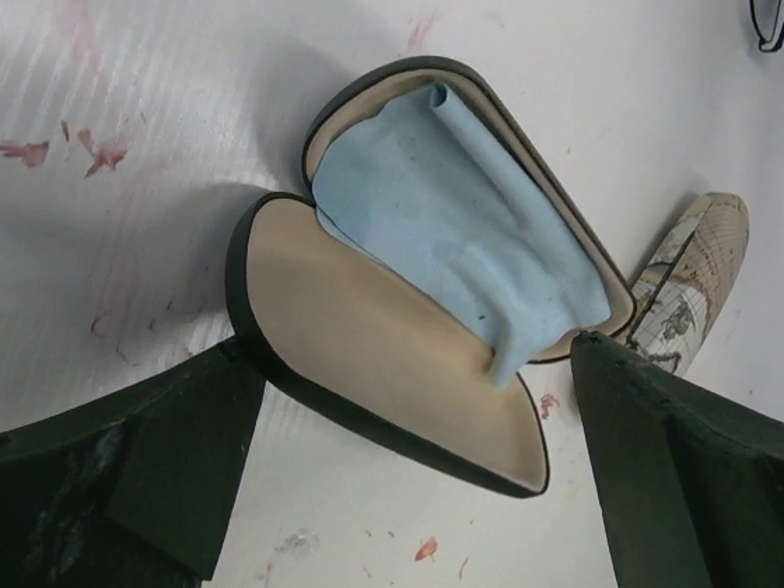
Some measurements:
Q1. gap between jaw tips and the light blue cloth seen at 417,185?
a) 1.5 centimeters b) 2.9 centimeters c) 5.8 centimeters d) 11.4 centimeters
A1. c) 5.8 centimeters

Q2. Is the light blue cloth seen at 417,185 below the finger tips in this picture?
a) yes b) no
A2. b) no

